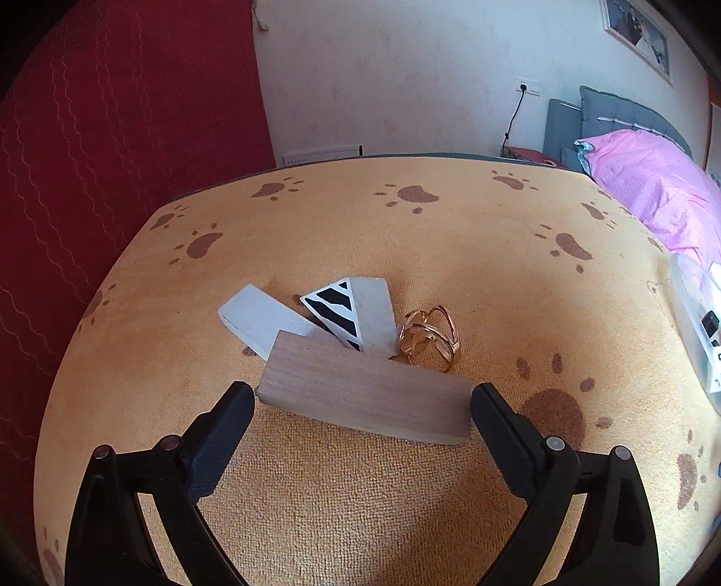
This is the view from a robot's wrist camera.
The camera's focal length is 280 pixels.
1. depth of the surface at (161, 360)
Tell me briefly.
It's about 0.149 m away.
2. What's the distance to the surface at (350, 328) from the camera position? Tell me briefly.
It's 0.130 m away.
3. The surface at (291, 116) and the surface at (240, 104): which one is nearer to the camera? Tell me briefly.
The surface at (240, 104).
